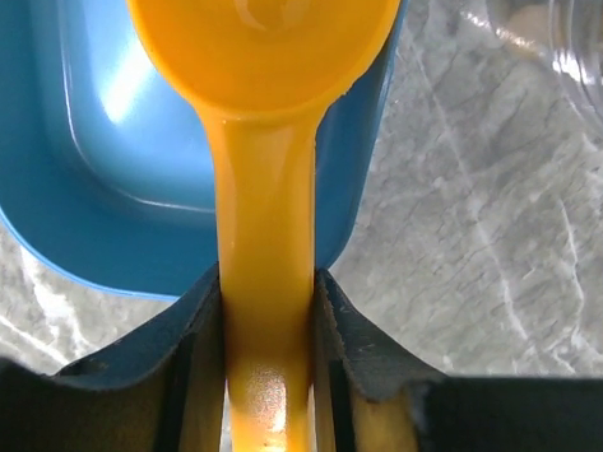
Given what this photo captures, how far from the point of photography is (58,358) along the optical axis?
0.236 m

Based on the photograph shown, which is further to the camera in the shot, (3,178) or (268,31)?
(3,178)

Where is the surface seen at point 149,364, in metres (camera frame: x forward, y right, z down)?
(0.077, -0.024, 0.022)

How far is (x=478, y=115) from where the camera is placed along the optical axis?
6.60 inches

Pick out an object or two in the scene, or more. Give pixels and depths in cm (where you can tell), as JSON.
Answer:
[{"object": "clear cup", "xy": [583, 63]}, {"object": "blue tray", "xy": [55, 139], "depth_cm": 15.9}, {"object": "yellow scoop", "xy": [264, 13], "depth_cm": 10.7}]

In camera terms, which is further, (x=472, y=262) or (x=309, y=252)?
(x=472, y=262)

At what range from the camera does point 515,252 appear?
201mm

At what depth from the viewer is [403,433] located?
0.142 ft

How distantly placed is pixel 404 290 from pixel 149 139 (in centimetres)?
11.9

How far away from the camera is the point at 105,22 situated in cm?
14.6

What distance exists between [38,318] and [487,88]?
207mm

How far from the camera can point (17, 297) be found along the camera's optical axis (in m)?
0.213

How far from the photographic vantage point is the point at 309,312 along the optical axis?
0.125 metres

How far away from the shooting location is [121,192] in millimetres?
175

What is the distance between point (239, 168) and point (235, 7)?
3.5cm

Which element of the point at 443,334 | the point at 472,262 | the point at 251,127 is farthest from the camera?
the point at 443,334

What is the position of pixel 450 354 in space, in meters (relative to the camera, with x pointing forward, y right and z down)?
(0.234, 0.070, 0.060)

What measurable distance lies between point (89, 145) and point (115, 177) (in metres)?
0.014
